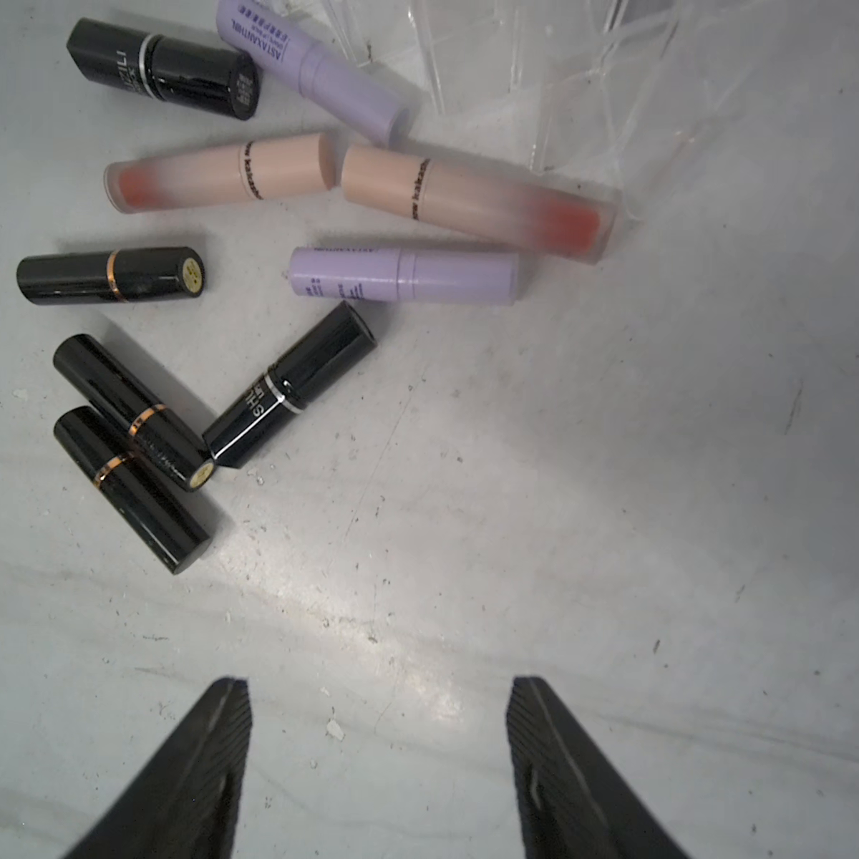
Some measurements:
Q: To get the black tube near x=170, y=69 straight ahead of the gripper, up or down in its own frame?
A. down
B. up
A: B
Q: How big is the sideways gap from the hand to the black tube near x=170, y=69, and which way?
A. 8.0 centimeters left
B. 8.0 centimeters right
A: A
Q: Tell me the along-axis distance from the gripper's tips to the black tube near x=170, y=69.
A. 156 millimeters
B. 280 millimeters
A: A
